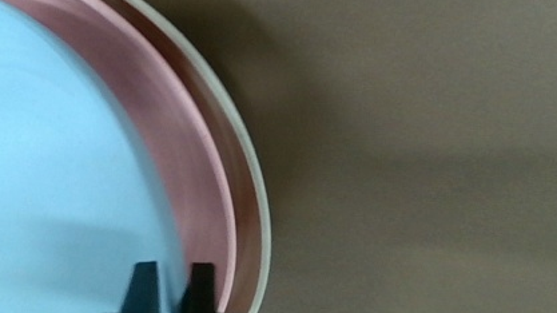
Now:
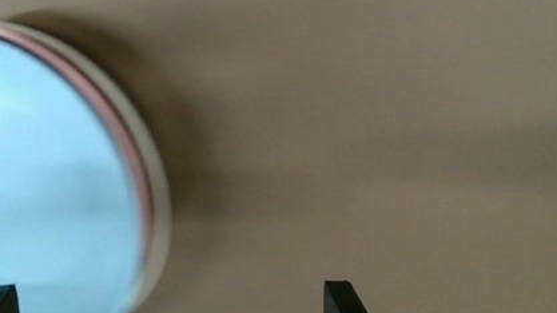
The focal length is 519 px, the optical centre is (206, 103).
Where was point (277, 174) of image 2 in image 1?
[463, 164]
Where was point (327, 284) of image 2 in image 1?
on the gripper
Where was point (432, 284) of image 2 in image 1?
out of view
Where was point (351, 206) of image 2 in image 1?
out of view
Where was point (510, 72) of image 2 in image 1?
out of view
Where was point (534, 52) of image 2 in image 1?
out of view
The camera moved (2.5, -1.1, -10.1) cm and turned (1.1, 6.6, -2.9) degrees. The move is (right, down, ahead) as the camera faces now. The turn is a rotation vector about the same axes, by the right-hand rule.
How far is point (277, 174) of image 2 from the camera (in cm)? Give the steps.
Match in image 1: (463, 164)
Lens distortion: small
Without the rotation = (463, 164) rotated by (-1.1, -6.6, 2.9) degrees = (389, 182)
Shift in x = 389 − 277 = 112 px
Pixels from centre = 389 − 206 = 183 px
Depth = (focal length × move right − pixels from centre × move ahead) / shift = (519 × 2.5 − 183 × (-10.1)) / 112 = (1297.5 − (-1848.3)) / 112 = 3145.8 / 112 = 28.1 cm
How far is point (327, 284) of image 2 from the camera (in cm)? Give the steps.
Match in image 1: it moves with the camera, so can't triangulate
Depth ≈ 14.5 cm
